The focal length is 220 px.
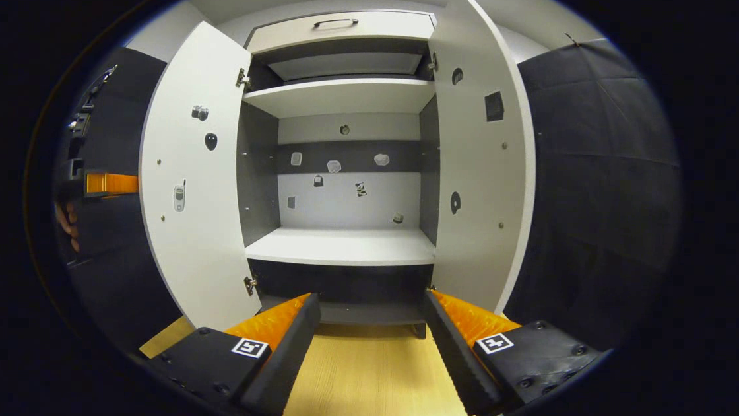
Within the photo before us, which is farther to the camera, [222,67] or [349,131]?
[349,131]

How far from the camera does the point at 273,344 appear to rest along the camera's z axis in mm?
78

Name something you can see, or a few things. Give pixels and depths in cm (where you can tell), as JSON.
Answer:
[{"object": "shoe cabinet", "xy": [344, 156], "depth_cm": 70.4}, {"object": "wooden floor", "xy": [367, 381]}]

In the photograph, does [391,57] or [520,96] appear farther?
[391,57]

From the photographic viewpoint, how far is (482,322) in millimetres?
90

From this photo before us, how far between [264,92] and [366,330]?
0.828 meters

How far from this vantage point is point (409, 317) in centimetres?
49.8

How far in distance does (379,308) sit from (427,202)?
38.2cm

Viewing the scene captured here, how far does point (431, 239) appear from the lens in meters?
0.574

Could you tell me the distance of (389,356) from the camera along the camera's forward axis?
449mm

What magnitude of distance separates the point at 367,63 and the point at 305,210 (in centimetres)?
62.8

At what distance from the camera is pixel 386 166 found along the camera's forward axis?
0.709 meters

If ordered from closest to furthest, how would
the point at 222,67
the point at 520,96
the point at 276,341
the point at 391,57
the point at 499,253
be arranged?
the point at 276,341
the point at 520,96
the point at 499,253
the point at 222,67
the point at 391,57

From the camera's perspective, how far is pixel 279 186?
72.4 cm

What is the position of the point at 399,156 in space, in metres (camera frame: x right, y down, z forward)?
(0.104, -0.201, 0.702)

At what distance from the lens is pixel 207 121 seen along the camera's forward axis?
1.008ft

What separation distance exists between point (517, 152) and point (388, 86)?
0.403 m

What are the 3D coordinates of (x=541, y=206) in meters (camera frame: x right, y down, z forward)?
(0.826, 0.000, 0.773)
